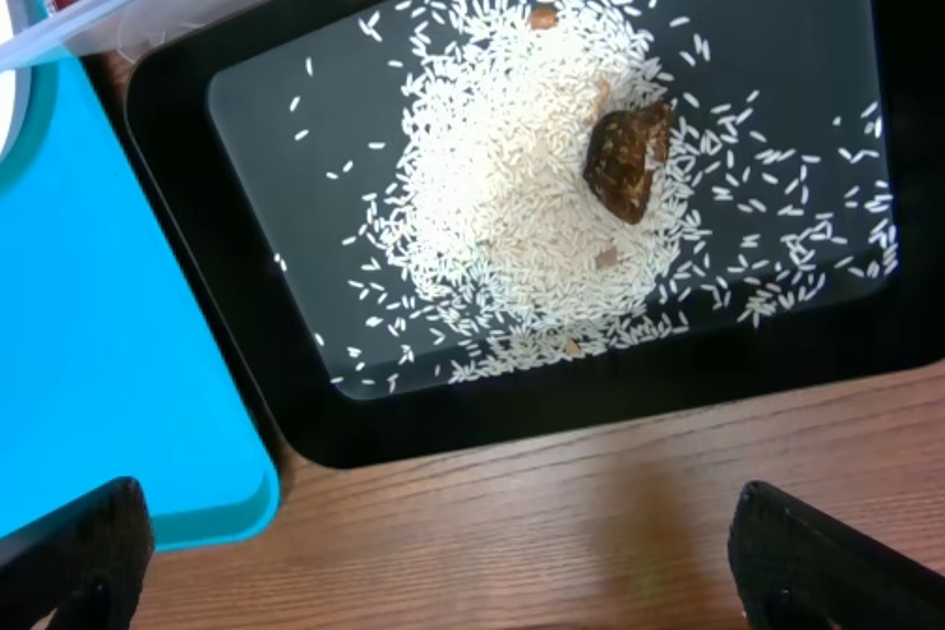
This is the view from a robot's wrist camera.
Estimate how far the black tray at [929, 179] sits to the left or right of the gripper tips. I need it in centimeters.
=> right: 17.4 cm
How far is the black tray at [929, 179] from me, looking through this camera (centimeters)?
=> 21.4 cm
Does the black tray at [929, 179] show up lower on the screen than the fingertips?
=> no
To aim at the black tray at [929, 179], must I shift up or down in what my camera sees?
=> up
